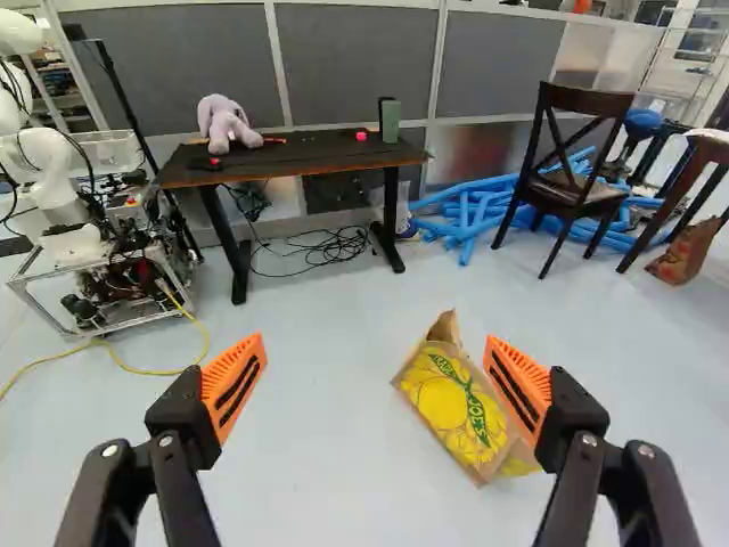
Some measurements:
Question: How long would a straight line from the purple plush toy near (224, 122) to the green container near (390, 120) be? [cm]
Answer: Around 74.2 cm

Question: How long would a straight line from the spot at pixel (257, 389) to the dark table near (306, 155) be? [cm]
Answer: Around 100.7 cm

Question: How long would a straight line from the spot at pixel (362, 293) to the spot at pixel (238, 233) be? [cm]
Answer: Around 97.7 cm

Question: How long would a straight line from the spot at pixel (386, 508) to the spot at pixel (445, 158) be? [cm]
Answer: Around 199.8 cm

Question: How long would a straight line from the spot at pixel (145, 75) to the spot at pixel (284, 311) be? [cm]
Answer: Around 129.5 cm

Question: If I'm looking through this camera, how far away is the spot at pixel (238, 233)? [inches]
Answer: Around 70.4 in

